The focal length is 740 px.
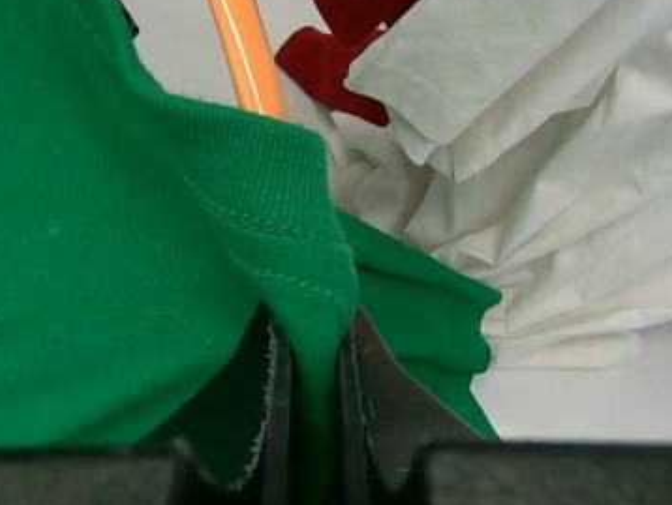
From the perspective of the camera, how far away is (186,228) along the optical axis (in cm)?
14.5

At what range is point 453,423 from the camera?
88 mm

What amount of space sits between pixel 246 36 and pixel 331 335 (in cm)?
5.0

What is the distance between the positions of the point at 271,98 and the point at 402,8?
0.266m

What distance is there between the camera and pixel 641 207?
0.421 meters

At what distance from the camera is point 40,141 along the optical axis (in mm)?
148

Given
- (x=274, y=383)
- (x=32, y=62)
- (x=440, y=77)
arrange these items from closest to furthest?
(x=274, y=383)
(x=32, y=62)
(x=440, y=77)

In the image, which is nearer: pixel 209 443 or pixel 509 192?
pixel 209 443

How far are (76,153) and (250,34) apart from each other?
0.051 m

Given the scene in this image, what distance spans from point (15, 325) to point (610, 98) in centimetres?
30.3

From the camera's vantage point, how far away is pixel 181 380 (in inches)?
5.94

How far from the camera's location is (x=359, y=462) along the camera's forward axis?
0.080 metres

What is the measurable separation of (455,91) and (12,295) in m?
0.217

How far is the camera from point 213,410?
9.1cm

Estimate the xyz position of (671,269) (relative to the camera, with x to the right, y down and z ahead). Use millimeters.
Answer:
(220, 11, 484)

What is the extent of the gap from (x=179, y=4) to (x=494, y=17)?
331mm

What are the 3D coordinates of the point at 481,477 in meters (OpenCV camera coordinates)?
(0.007, 0.011, 0.038)

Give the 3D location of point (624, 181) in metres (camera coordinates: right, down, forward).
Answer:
(0.159, -0.040, 0.406)

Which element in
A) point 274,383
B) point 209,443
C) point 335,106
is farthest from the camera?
point 335,106

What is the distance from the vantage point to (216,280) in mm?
146

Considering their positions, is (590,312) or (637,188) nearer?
(637,188)

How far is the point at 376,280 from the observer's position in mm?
438
